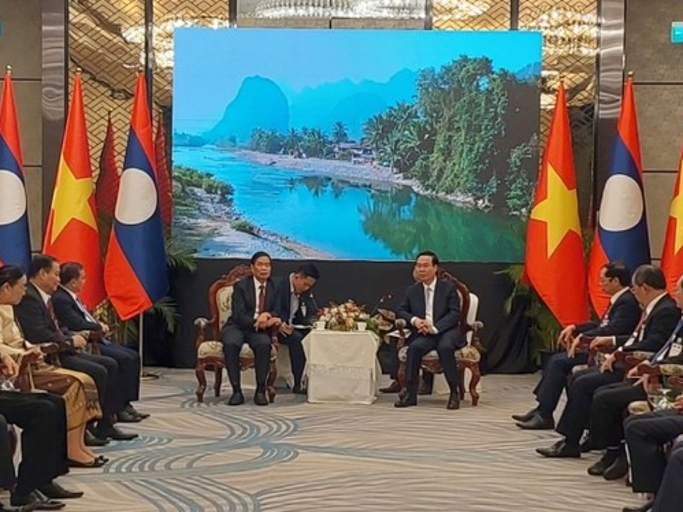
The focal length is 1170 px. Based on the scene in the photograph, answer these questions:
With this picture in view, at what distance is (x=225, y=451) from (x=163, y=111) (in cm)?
492

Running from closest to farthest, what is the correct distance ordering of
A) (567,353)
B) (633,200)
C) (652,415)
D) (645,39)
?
1. (652,415)
2. (567,353)
3. (633,200)
4. (645,39)

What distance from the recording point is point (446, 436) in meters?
7.90

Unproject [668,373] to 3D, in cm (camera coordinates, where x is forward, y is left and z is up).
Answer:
(627, -175, -63)

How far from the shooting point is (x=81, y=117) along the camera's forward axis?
32.2ft

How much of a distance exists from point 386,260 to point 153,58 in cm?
299

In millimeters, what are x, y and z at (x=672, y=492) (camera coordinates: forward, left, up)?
(4970, -1406, -1002)

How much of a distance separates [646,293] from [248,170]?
4.92m

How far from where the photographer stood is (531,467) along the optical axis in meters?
6.96

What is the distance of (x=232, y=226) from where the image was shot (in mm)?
11247

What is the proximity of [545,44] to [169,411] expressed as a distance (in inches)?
202

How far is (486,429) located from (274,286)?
219 centimetres

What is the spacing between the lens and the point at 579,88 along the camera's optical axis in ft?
36.6

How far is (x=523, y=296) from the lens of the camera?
11.1 m

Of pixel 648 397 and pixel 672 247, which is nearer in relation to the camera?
pixel 648 397

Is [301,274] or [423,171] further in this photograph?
[423,171]

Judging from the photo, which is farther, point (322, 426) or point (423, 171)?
point (423, 171)

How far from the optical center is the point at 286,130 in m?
11.3

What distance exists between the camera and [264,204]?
11263mm

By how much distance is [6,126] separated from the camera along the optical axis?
948 cm

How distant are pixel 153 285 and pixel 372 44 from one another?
3260mm

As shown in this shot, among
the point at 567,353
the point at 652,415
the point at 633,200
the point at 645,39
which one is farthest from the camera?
the point at 645,39

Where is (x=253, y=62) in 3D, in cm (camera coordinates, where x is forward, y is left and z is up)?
(1121, 84, 186)
